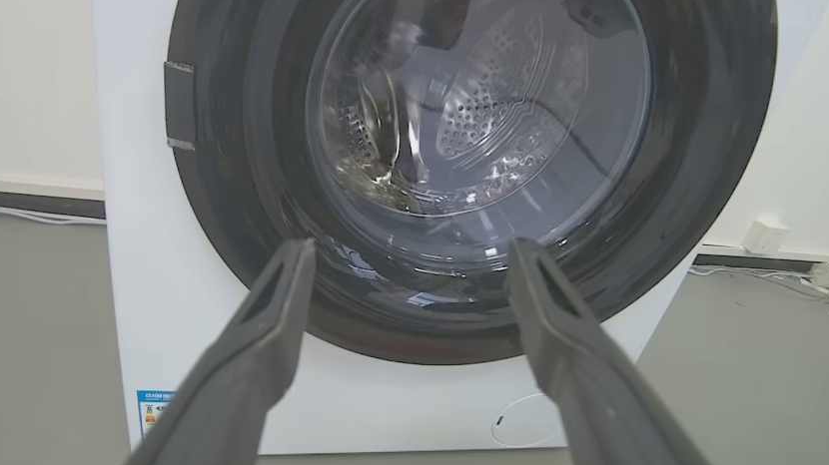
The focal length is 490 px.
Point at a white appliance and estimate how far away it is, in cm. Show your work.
Position in the image: (646, 20)
Edges: (103, 145), (753, 145)
Size in pixels = 753 - 103 = 650 px
Physical size ≈ 53.5 cm
Distance from the camera = focal length · physical size / size in pixels = 490 · 53.5 / 650 = 40.3 cm
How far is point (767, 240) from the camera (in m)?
1.080
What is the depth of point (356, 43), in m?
0.382
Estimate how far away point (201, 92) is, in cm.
33.7
